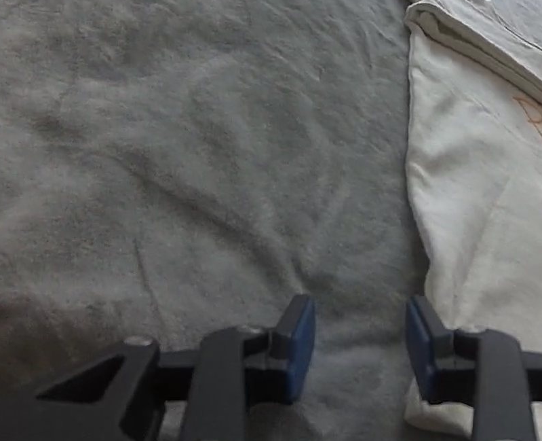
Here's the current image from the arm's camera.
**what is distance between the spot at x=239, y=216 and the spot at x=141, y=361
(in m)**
0.096 meters

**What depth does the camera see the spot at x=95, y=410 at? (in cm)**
7.1 centimeters

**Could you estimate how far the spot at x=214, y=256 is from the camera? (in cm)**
16.5 centimeters

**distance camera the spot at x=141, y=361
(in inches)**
3.5 inches

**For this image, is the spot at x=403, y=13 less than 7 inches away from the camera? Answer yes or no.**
No

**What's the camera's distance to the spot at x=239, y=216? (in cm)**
18.1 centimeters

